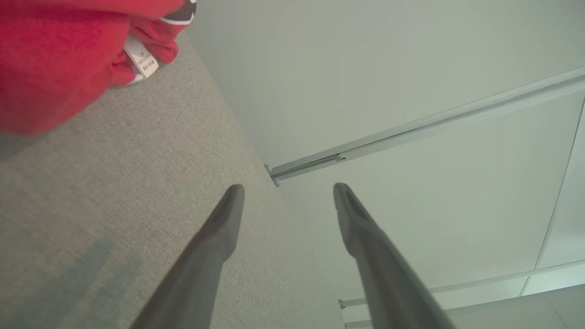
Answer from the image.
(1) What is the distance between the camera and pixel (489, 73)? Report lengths in inches. No need to be exact.
Solution: 23 in
(2) Looking at this photo, what's the depth of pixel (199, 178)? Report lengths in inches. No need to be exact.
Solution: 9 in
(3) What is the distance between the camera and the garment at (55, 60)? Report lengths in inches. No need to be exact.
Solution: 3 in
(4) what depth is pixel (427, 269) at
Report lengths in inches. No need to be exact.
Solution: 43 in
